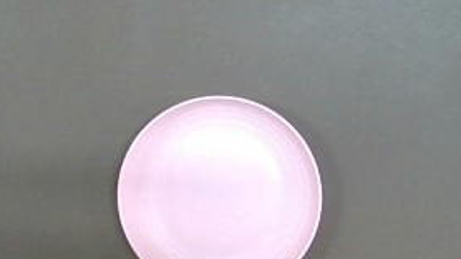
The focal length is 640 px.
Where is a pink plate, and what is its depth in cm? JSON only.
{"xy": [219, 181], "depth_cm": 62.9}
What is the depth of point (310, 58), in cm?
62.0
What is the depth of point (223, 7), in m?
0.619
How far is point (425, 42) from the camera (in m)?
0.613
